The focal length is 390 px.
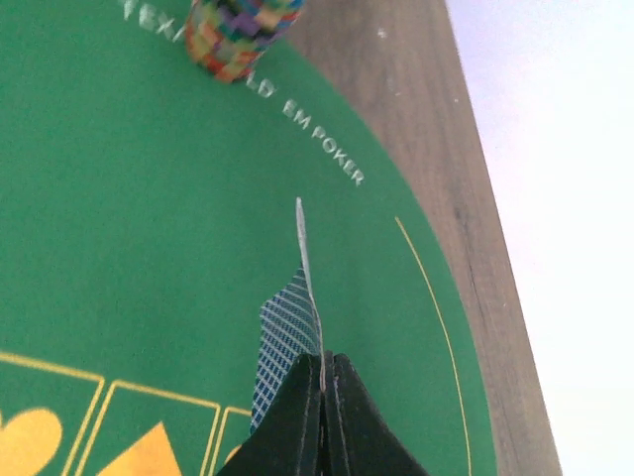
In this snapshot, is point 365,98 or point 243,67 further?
point 365,98

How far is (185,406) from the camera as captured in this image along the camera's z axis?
0.480ft

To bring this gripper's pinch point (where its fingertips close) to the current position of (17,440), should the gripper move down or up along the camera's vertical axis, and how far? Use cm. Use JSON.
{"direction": "down", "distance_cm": 2.5}

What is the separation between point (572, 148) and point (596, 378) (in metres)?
0.214

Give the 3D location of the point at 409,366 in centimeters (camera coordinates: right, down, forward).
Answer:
(5.9, 8.0, 24.1)

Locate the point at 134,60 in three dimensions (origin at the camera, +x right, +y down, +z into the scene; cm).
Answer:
(-8.2, -8.0, 17.4)

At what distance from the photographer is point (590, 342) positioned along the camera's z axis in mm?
342

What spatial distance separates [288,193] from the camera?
214 millimetres

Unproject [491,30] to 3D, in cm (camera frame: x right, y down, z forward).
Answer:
(21.0, -24.7, 45.5)

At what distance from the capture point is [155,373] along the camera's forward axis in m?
0.142

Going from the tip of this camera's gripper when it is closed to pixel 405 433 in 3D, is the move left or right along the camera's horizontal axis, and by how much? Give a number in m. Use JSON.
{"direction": "right", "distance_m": 0.051}

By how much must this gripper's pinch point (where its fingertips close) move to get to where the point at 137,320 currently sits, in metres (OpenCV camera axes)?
(-0.068, -0.003, 0.049)

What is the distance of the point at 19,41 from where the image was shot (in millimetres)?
144

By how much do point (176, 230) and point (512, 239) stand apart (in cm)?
36.0

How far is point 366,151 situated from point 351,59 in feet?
0.275

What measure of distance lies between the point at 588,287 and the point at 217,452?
0.352 meters

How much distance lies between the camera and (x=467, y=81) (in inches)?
18.52

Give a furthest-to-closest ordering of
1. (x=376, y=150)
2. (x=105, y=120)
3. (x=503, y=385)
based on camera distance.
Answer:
(x=503, y=385), (x=376, y=150), (x=105, y=120)

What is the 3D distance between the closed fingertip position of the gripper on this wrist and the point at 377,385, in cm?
13.6

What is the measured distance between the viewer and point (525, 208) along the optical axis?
15.73 inches

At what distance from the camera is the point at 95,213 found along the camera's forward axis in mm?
145

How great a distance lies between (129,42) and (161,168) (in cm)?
6.2

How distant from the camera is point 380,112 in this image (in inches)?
12.20

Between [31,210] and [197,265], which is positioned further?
[197,265]

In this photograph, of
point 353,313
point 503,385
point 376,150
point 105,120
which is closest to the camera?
point 105,120

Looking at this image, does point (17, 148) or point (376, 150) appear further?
point (376, 150)

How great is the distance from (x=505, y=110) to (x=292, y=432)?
1.513 feet
